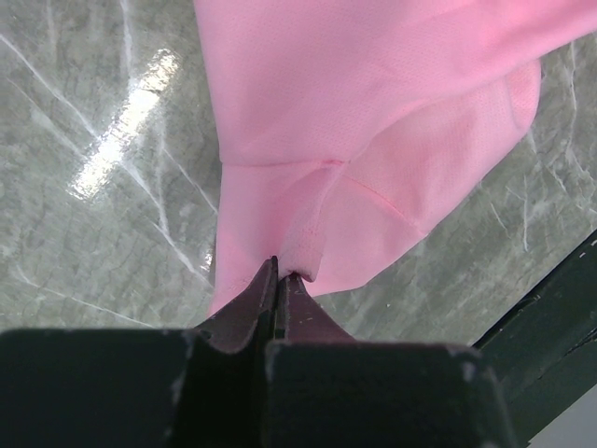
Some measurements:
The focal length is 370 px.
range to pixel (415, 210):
0.201 metres.
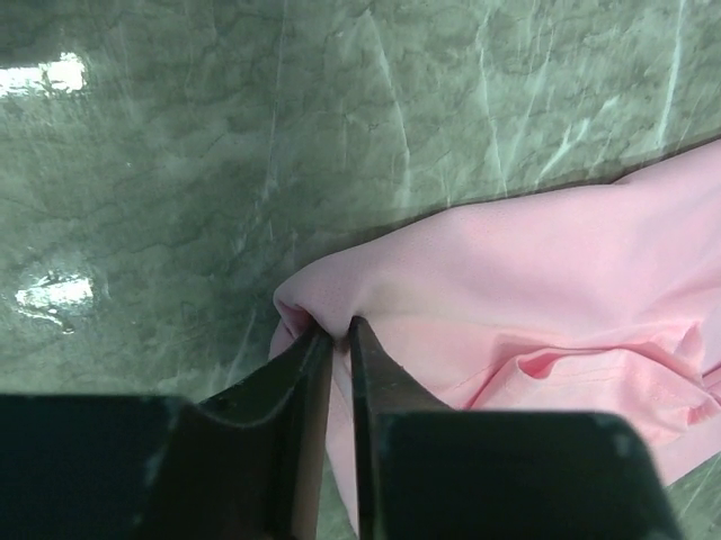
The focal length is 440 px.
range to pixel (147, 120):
0.111 metres.
